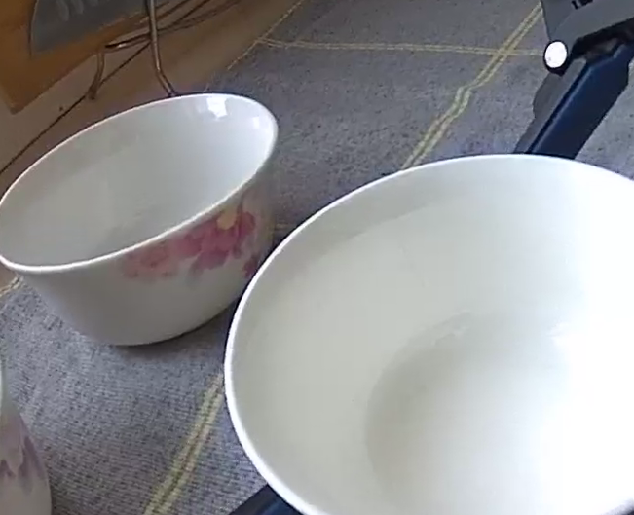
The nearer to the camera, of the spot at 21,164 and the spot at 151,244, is the spot at 151,244.
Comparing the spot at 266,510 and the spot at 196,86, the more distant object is the spot at 196,86.
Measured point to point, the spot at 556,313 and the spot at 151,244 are 11.5 centimeters apart.
